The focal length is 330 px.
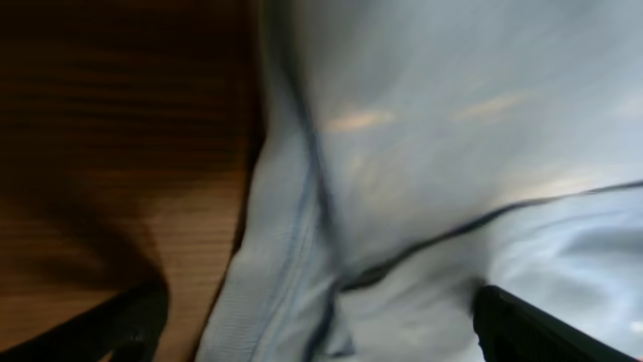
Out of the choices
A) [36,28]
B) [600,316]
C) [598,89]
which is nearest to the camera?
[36,28]

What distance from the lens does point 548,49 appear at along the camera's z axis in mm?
80

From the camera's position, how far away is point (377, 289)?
99mm

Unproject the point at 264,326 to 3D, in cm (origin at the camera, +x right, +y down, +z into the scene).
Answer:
(-2.0, 4.9, 11.0)

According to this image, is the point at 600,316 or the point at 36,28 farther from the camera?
the point at 600,316

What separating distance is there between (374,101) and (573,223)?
0.245 ft

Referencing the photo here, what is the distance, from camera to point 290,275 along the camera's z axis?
0.100m

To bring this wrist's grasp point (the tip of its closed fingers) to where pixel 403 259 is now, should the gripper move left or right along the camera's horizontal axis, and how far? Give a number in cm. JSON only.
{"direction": "right", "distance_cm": 2.5}

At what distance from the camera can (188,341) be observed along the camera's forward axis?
0.107 metres

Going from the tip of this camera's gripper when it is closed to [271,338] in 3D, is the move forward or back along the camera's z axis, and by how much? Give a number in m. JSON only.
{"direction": "forward", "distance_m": 0.018}

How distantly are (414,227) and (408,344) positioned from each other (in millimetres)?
41

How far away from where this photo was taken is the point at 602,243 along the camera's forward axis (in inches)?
4.00

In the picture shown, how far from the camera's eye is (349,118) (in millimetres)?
79

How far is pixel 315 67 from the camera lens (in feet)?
0.240

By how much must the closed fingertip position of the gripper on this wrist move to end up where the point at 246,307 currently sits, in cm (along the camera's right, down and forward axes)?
(-2.3, 0.7, 0.9)

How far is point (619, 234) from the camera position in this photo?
0.332ft

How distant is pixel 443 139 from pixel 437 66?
19 mm

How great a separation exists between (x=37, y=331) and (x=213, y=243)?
0.188 feet

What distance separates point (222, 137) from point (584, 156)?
99mm

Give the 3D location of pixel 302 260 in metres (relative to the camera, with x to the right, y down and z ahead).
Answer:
(-0.006, 0.024, 0.097)

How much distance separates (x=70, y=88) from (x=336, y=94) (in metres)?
0.057

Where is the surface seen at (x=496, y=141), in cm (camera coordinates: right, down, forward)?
(4.7, -1.1, 8.8)

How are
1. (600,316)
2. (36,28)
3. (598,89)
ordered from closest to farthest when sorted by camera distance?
(36,28), (598,89), (600,316)

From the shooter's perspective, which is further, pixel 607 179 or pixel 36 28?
pixel 607 179

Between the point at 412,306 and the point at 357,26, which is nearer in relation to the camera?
the point at 357,26

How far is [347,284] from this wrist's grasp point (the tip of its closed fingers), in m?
0.010

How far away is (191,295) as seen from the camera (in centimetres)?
9.8
